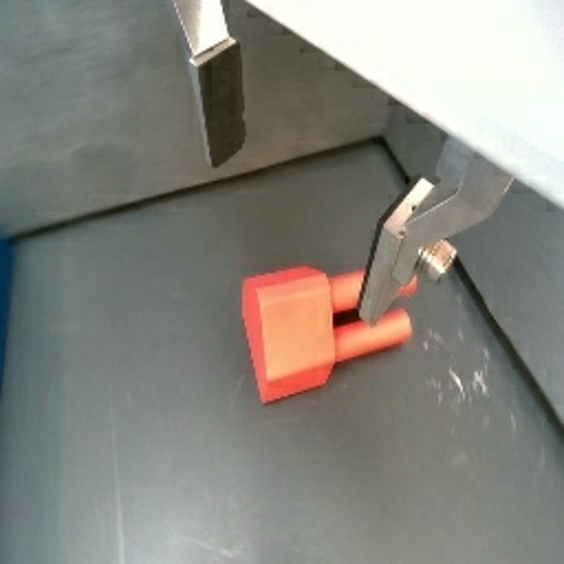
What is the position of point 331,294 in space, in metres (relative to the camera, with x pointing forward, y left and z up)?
(0.189, -0.031, -0.005)

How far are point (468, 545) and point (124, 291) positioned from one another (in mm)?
237

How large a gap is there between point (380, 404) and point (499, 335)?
0.097 m

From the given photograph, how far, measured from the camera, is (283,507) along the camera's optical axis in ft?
0.602

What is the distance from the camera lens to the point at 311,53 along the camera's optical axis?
0.284m

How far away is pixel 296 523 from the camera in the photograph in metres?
0.181

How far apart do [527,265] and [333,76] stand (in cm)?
18.3

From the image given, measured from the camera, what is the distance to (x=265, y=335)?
0.180 meters

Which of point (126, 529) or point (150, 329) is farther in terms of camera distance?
point (150, 329)

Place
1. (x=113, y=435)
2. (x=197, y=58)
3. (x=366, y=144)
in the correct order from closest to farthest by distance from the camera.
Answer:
(x=197, y=58) < (x=113, y=435) < (x=366, y=144)

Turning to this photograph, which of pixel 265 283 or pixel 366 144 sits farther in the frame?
pixel 366 144

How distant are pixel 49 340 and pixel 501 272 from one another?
0.304 meters

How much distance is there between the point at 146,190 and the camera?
269 mm

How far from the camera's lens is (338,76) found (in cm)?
29.4

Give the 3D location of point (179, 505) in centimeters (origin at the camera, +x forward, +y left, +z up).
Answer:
(18.2, 5.1, -8.9)

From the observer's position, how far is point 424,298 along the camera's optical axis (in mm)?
248

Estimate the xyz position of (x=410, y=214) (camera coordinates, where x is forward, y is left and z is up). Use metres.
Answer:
(0.107, -0.042, 0.016)

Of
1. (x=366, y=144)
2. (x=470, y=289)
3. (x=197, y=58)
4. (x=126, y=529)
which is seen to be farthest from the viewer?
(x=366, y=144)

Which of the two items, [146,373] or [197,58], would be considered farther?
[146,373]

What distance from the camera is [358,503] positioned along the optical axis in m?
0.186

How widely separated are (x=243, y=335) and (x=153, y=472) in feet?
0.264

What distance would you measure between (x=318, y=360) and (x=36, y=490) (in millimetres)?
161

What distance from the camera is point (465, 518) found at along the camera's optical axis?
184 mm
